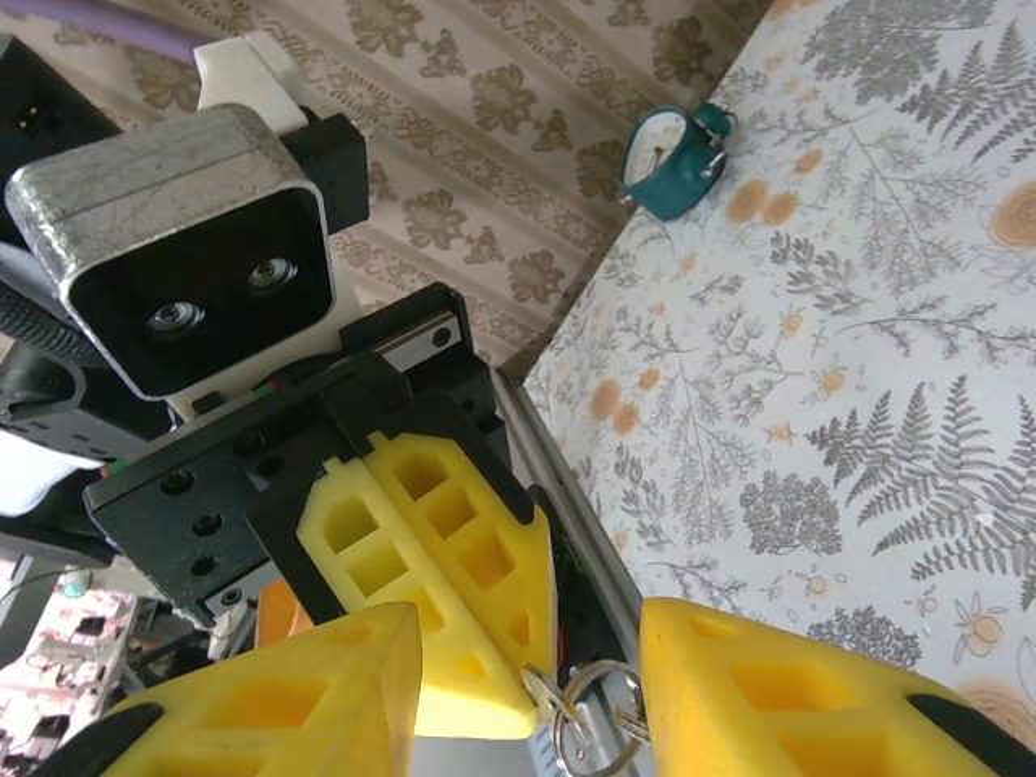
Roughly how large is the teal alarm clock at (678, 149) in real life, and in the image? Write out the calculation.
Physical size ≈ 9.7 cm
Endpoints: (648, 211), (700, 106)
Size in the image = sqrt((700 - 648)^2 + (211 - 106)^2) = 117 px
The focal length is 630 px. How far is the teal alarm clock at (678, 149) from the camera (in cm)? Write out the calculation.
Distance = focal length * physical size / size in the image = 630 * 9.7 / 117 = 52.2 cm
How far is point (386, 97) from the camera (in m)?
0.611
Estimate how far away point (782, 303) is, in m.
0.439
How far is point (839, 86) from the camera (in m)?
0.471
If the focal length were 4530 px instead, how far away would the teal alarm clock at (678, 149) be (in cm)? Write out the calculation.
Distance = focal length * physical size / size in the image = 4530 * 9.7 / 117 = 375.6 cm
